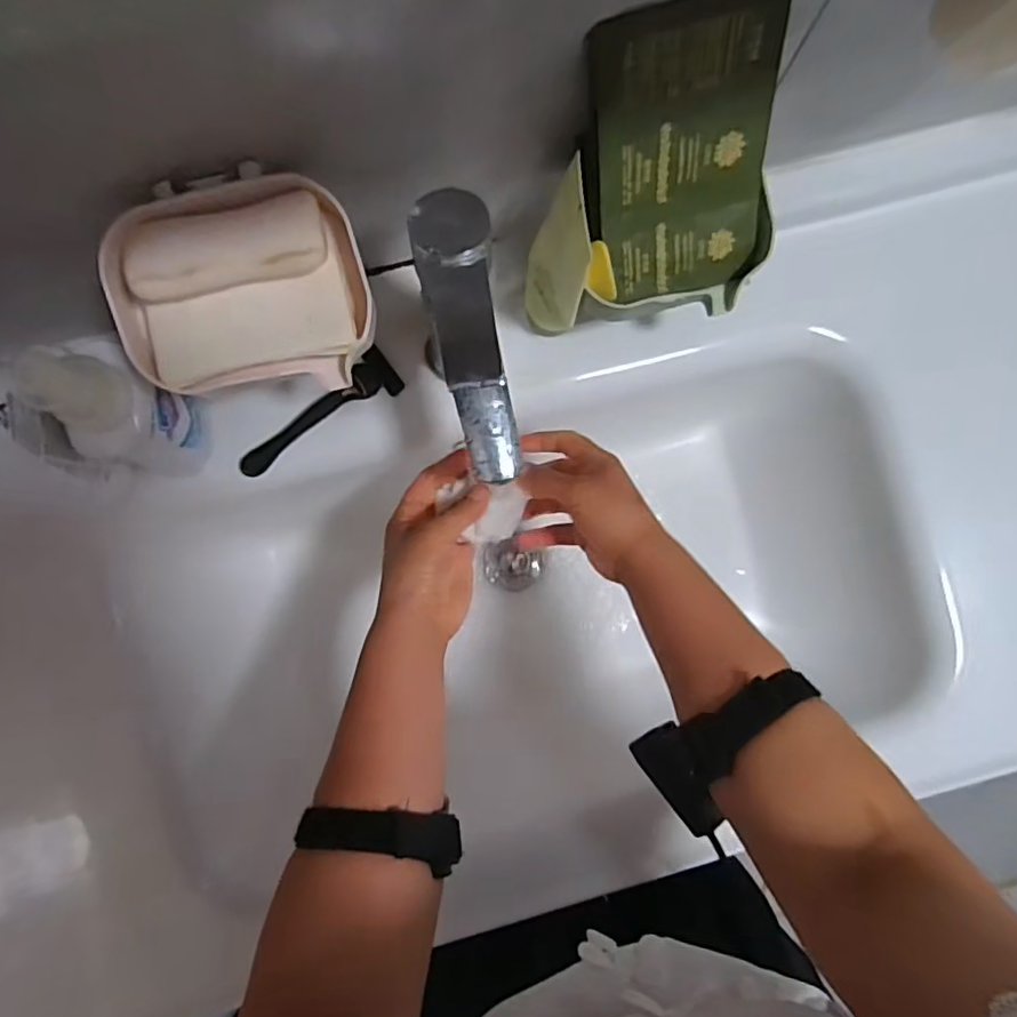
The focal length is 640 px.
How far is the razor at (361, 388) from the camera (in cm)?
48.5
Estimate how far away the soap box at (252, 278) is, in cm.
34.3
